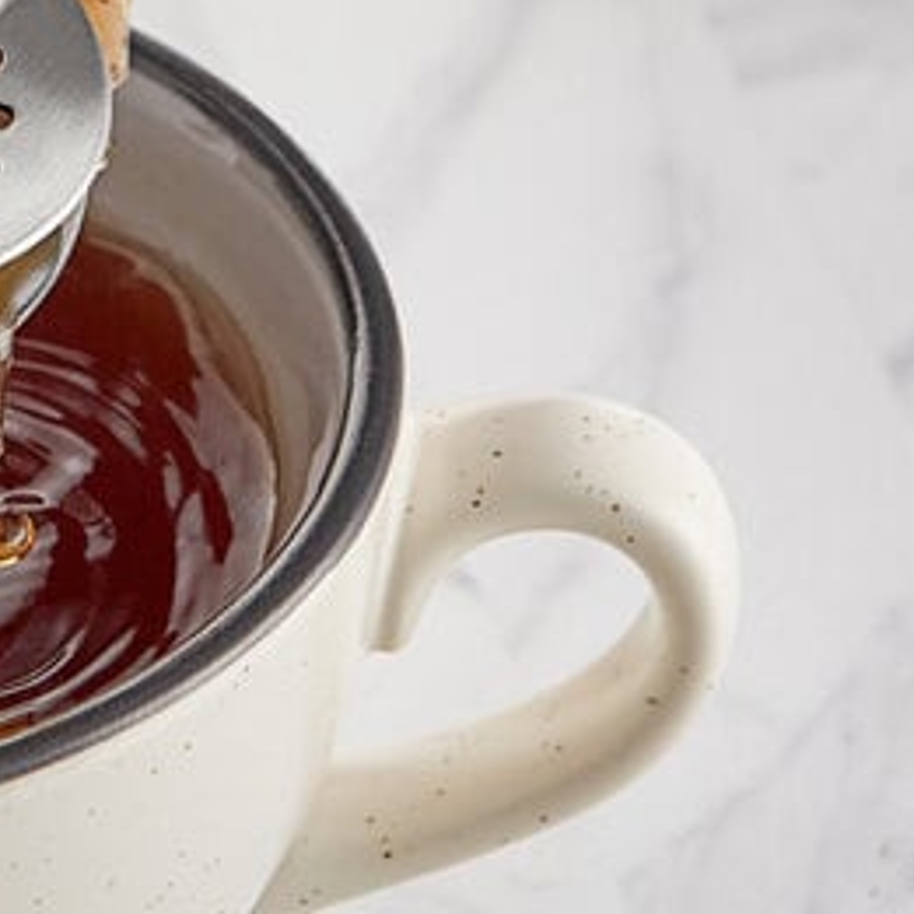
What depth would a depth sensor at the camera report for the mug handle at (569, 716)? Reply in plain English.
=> Close to 18.2 inches.
